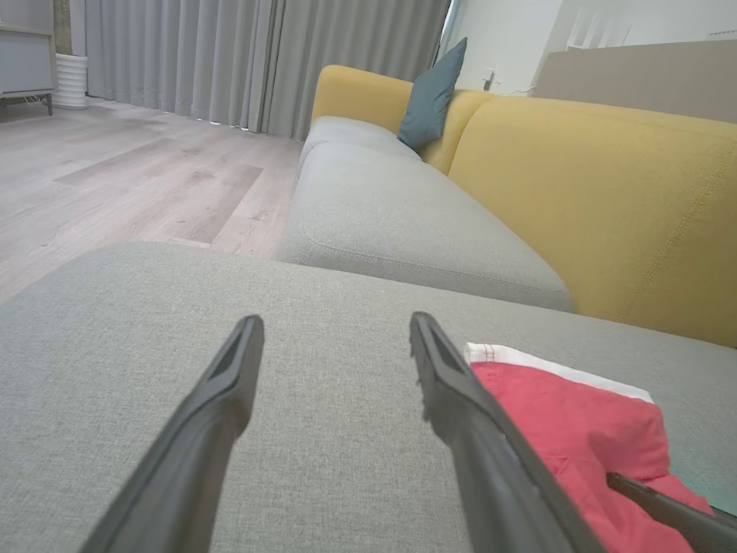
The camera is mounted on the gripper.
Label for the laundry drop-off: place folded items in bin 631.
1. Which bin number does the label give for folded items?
Bin 631
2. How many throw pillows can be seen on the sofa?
One
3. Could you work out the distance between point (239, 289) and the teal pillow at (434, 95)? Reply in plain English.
I'd say 67.8 inches.
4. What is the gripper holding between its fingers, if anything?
Nothing
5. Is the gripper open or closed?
The gripper is open.
